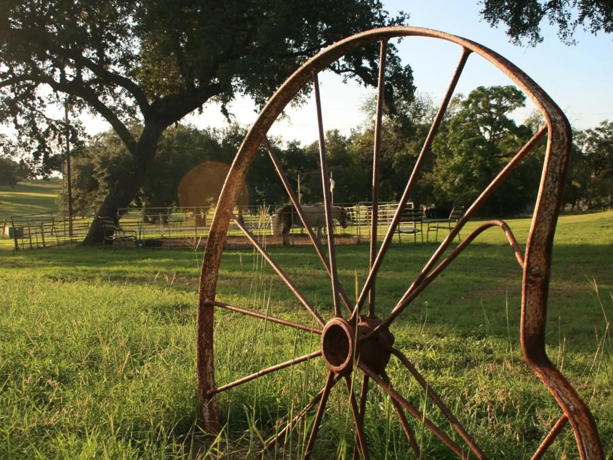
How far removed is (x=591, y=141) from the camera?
41689 mm

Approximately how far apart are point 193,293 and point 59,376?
379 centimetres

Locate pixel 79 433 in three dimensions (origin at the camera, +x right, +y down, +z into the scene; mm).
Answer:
(-1066, 957, 2961)

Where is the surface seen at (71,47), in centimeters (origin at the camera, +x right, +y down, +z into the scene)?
(-665, -517, 1752)

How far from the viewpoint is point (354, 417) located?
2.35 meters

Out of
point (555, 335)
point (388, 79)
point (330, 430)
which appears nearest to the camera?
point (330, 430)

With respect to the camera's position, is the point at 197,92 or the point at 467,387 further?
the point at 197,92

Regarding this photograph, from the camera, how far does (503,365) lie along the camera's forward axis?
14.3 ft

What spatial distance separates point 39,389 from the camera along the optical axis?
11.8 ft

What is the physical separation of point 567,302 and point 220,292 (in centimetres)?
425

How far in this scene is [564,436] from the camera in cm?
324

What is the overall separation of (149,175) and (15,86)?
1551 centimetres

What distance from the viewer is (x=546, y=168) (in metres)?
1.49

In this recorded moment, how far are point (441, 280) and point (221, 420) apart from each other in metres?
6.71

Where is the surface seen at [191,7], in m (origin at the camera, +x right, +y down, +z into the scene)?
(-2.94, -5.67, 15.79)

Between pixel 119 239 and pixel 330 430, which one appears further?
pixel 119 239

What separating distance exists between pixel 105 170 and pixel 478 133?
22.5m

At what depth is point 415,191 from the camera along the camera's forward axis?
3994 centimetres

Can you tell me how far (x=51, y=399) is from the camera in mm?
3366

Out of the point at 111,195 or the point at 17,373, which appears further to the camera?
the point at 111,195

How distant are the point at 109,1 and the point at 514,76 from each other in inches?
679

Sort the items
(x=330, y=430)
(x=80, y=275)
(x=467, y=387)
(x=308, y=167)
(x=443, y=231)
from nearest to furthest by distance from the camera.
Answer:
(x=330, y=430), (x=467, y=387), (x=80, y=275), (x=443, y=231), (x=308, y=167)

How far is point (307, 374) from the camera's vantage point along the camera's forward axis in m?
2.54
